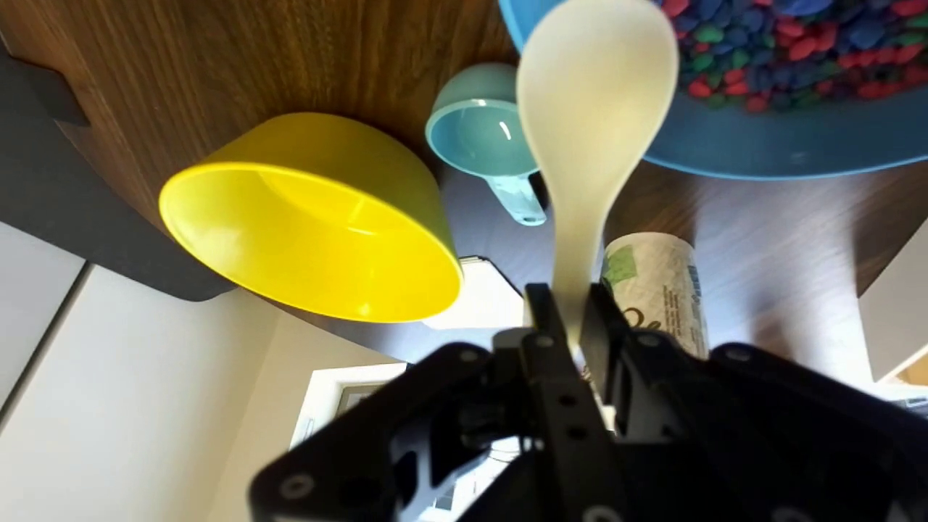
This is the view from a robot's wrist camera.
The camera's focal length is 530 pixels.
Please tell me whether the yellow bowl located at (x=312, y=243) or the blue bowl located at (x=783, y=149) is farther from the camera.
The yellow bowl.

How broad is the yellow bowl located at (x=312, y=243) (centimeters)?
14 cm.

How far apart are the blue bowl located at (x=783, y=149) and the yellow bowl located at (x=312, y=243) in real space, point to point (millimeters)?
305 mm.

